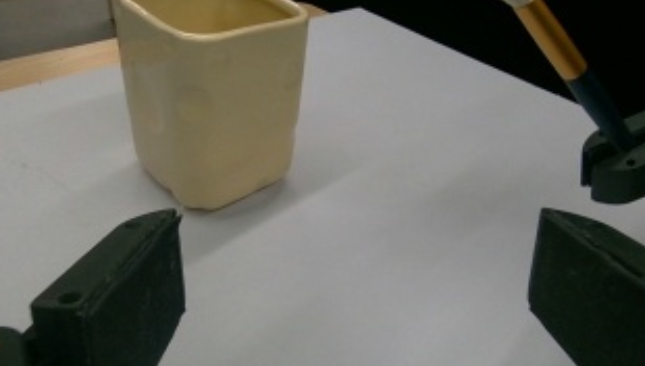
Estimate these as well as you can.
[INFO] which nearer the spot at pixel (46, 129) vs the spot at pixel (406, 304): spot at pixel (406, 304)
[INFO] the spot at pixel (46, 44) z distance from camera (inches): 66.5
[INFO] the spot at pixel (65, 42) z distance from camera (inches): 67.7
[INFO] the spot at pixel (13, 271) depth estimate (inches): 8.6
[INFO] dist the spot at pixel (13, 271) to the spot at pixel (46, 129) (inches): 5.1
[INFO] the spot at pixel (325, 152) depth (inches): 13.2
